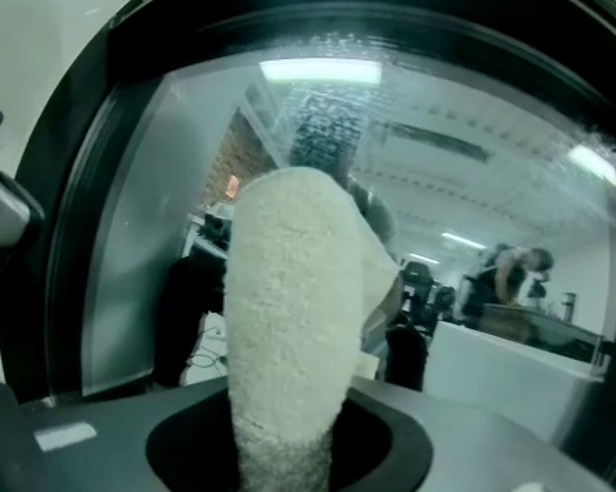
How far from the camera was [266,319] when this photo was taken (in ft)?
0.200

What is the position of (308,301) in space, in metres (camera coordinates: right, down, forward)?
(0.000, 0.017, 0.063)

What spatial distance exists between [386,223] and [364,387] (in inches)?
19.12

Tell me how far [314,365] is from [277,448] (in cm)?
3.5

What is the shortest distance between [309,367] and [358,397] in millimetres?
24

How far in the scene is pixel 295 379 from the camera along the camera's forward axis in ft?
0.191

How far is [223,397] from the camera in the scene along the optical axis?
0.063m

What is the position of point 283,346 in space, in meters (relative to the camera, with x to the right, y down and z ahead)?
(-0.007, 0.031, 0.060)

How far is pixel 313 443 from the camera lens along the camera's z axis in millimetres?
59

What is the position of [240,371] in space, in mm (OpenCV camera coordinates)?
(-22, 40, 59)

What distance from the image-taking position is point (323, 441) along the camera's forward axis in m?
0.060

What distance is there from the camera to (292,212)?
6.4cm

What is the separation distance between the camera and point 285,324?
0.061m

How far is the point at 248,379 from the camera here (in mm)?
57

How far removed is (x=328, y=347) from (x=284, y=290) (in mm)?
25

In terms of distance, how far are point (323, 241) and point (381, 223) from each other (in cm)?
47.7

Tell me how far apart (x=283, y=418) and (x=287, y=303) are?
39 mm

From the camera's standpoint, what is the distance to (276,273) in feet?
0.204
